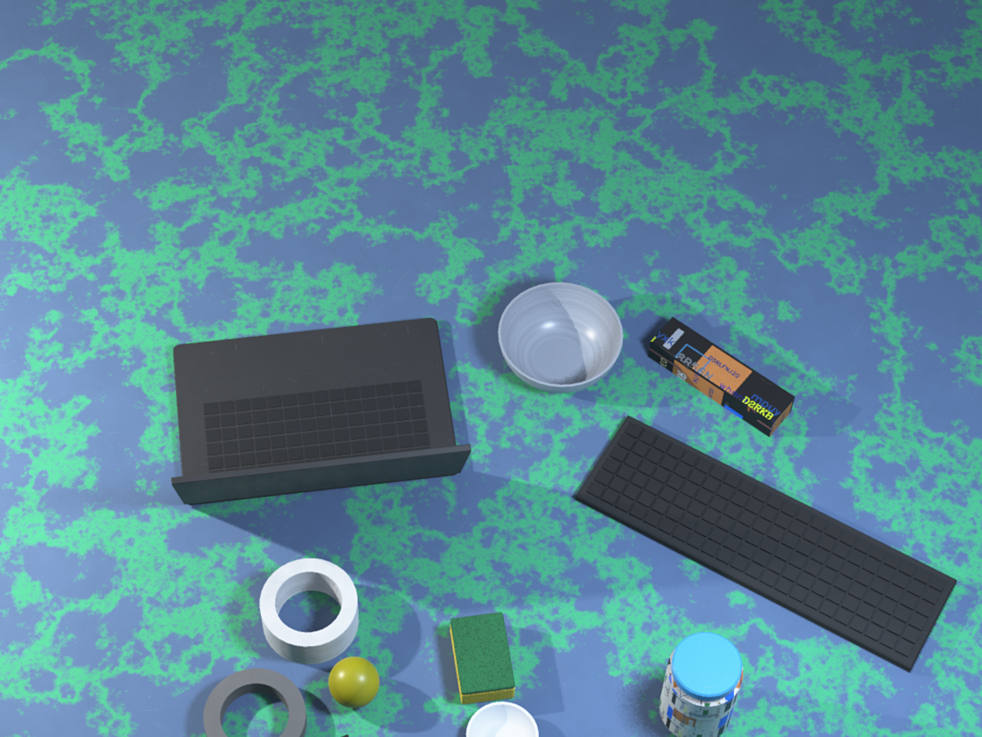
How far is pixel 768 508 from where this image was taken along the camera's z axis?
97.95 inches

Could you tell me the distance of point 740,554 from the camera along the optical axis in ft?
8.060

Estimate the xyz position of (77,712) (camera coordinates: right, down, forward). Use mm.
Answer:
(-460, 382, 2350)

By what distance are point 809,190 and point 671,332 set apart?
320 mm

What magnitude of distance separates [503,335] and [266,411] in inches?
11.92

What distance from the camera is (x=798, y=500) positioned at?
249.9 cm

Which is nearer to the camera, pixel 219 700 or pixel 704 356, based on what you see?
pixel 219 700

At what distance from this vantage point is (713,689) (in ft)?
7.368

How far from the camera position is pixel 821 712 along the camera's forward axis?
236.9cm

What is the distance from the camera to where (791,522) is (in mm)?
2482

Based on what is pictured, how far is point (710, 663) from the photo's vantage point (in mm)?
2261

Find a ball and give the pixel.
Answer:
(353, 682)

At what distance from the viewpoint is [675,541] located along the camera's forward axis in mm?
2465

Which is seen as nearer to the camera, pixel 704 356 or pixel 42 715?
pixel 42 715

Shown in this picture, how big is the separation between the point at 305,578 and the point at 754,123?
0.899 metres

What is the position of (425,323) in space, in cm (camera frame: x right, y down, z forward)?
(-8.2, -5.5, 262.3)

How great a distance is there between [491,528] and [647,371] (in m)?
0.294

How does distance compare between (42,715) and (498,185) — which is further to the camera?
(498,185)

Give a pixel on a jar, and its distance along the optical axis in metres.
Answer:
(701, 686), 2.247 metres
